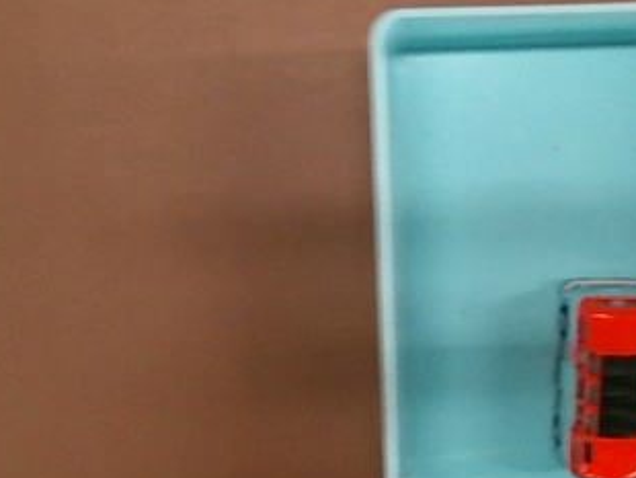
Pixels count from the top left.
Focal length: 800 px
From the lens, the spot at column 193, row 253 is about 49.6 cm away.
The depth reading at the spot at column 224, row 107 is 48.2 cm.
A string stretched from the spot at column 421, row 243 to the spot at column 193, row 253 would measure 14.0 cm.
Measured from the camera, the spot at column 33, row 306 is 50.8 cm away.
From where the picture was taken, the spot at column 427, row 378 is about 49.9 cm away.
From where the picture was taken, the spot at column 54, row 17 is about 48.2 cm away.
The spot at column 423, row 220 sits 48.6 cm from the camera.
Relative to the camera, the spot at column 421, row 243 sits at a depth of 48.8 cm.
